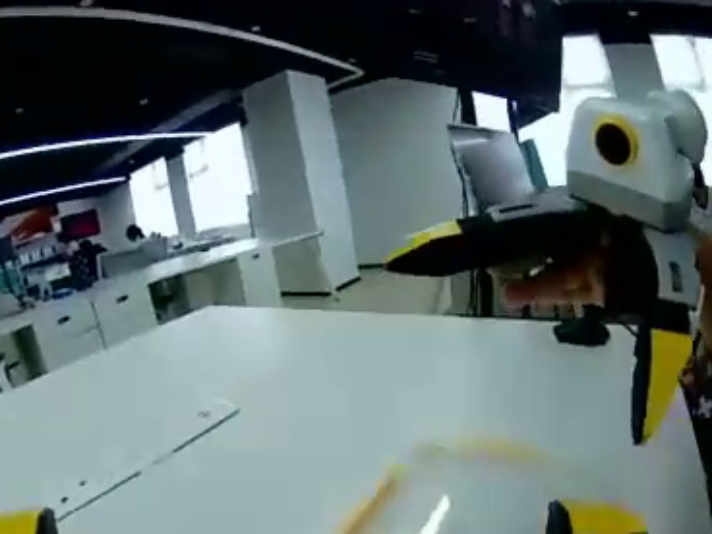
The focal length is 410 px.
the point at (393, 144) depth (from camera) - 496 centimetres
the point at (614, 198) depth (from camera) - 20 centimetres
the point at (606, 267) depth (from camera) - 22 centimetres
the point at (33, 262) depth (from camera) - 495 centimetres
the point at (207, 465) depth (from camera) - 39 centimetres
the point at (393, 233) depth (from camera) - 520 centimetres
